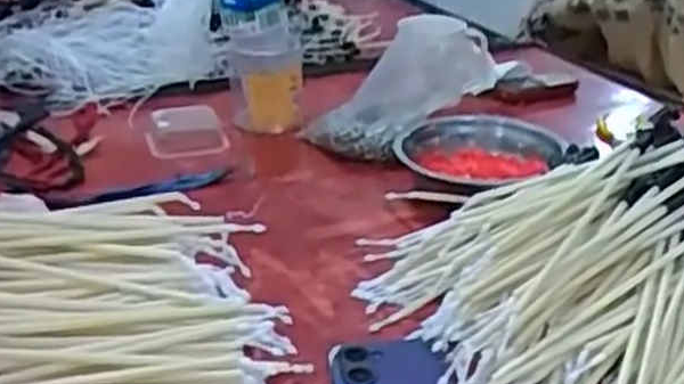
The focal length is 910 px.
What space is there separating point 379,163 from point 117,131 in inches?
12.43

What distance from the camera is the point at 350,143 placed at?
94.7 cm

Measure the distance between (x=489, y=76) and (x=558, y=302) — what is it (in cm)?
58.9

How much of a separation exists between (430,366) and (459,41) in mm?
547

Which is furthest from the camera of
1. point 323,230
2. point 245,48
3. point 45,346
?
point 245,48

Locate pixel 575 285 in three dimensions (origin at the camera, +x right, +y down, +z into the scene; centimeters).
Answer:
(15.8, 6.3, 60.4)

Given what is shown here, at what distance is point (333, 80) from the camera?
1.249 m

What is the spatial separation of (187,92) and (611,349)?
76.4cm

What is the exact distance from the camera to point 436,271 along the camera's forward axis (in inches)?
26.41

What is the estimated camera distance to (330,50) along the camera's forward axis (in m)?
1.266

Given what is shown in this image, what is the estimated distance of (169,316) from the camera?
574mm

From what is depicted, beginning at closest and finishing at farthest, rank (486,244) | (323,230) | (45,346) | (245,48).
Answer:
(45,346) < (486,244) < (323,230) < (245,48)

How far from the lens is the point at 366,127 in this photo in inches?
37.92

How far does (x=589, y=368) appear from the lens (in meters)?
0.568

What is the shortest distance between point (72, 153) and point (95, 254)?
13.72 inches

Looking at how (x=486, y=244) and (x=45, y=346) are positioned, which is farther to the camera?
(x=486, y=244)

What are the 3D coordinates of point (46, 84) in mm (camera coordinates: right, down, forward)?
(-365, -132, 1170)

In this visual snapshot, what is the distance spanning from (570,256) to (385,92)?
0.411 m

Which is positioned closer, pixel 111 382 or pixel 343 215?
pixel 111 382

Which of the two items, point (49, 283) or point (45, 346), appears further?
point (49, 283)

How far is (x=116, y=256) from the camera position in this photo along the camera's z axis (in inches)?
24.35

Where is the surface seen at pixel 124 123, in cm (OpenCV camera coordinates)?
(-24.6, -7.7, 106.4)

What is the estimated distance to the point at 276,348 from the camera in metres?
0.592
